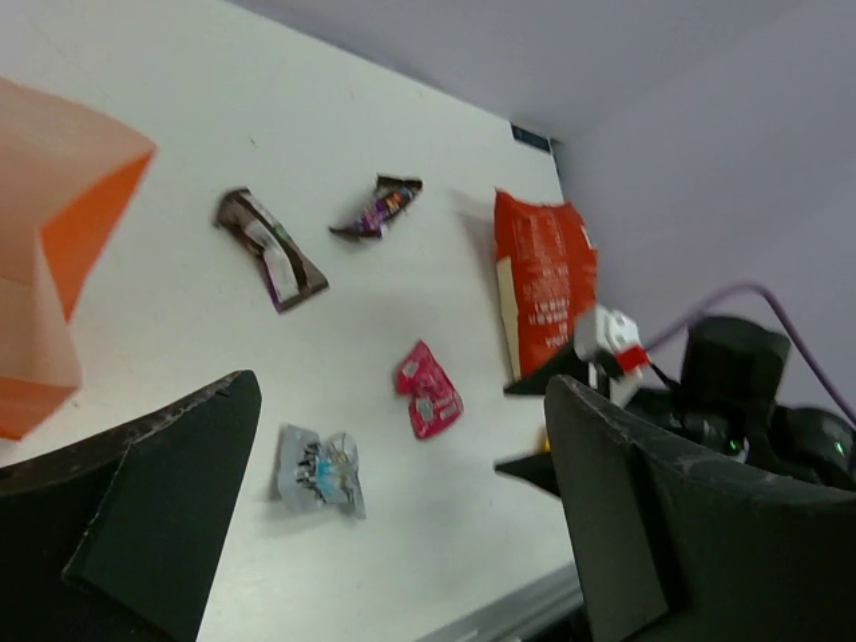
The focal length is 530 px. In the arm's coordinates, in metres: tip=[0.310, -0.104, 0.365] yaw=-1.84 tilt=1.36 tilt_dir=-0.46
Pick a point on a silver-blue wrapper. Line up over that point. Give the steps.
Silver-blue wrapper: pixel (321, 470)
Where the gripper would land: (113, 482)
Gap right in the image ~ 0.169 m
Gap up in the image ~ 0.025 m
Image right, in the arm's axes = (cos(yaw), sin(yaw)) = (cos(-1.84), sin(-1.84)) = (-0.266, -0.964)
Image up, in the arm's axes = (-sin(yaw), cos(yaw)) = (0.964, -0.266)
Move = gap right * image right + gap up * image up = 0.169 * (-0.266, -0.964) + 0.025 * (0.964, -0.266) = (-0.021, -0.170) m
Goal = tip + move = (0.310, -0.104) + (-0.021, -0.170) = (0.289, -0.274) m
Distance to move = sqrt((-0.021)**2 + (-0.170)**2) = 0.171 m
Lined up to begin with (within 0.02 m)? 0.171 >= 0.02, so no
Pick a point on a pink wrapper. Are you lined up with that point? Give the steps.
Pink wrapper: pixel (428, 388)
Where the gripper would land: (113, 482)
Gap right in the image ~ 0.292 m
Gap up in the image ~ 0.125 m
Image right, in the arm's axes = (cos(yaw), sin(yaw)) = (cos(-1.84), sin(-1.84)) = (-0.266, -0.964)
Image up, in the arm's axes = (-sin(yaw), cos(yaw)) = (0.964, -0.266)
Move = gap right * image right + gap up * image up = 0.292 * (-0.266, -0.964) + 0.125 * (0.964, -0.266) = (0.043, -0.315) m
Goal = tip + move = (0.310, -0.104) + (0.043, -0.315) = (0.353, -0.419) m
Distance to move = sqrt(0.043**2 + (-0.315)**2) = 0.318 m
Lined up (within 0.02 m)? 0.318 >= 0.02, so no
